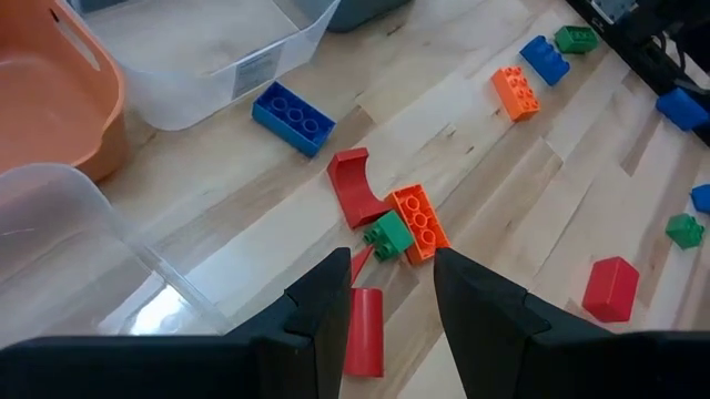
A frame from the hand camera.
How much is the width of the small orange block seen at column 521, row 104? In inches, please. It measures about 1.4 inches.
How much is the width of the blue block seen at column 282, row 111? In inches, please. It measures about 1.5 inches.
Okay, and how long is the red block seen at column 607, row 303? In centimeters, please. Around 6.9 centimeters, longest side.
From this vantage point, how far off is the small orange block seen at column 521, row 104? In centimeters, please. Maybe 42.6 centimeters.
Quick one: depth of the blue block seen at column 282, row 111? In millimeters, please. Somewhere near 310 millimeters.
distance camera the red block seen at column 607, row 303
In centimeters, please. 34.9 centimeters, roughly.
